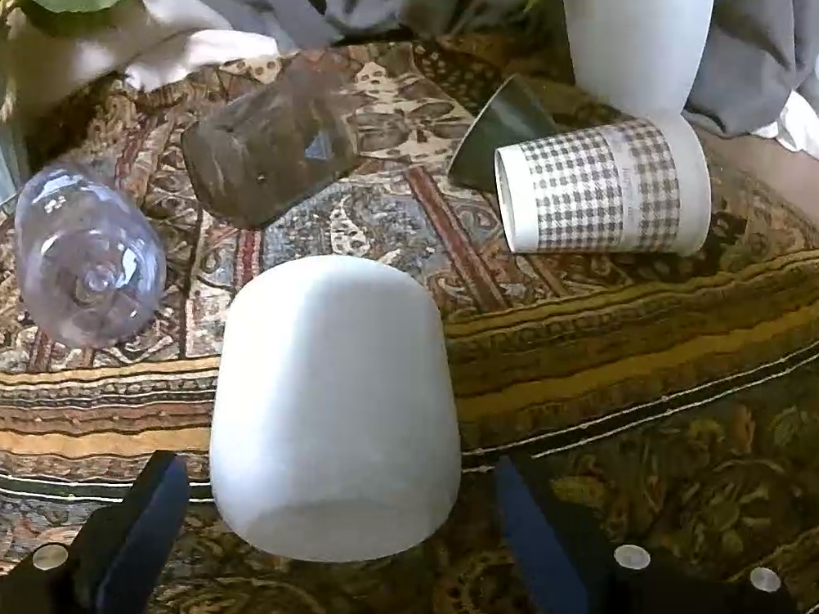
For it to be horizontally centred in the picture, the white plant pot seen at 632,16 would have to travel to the left.
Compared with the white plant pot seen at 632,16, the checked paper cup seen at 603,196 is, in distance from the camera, closer.
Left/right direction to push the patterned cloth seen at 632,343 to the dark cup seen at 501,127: left.
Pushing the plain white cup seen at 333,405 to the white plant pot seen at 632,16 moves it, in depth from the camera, farther
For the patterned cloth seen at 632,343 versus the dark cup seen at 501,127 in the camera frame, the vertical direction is down.
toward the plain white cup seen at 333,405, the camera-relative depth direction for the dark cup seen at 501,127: closer
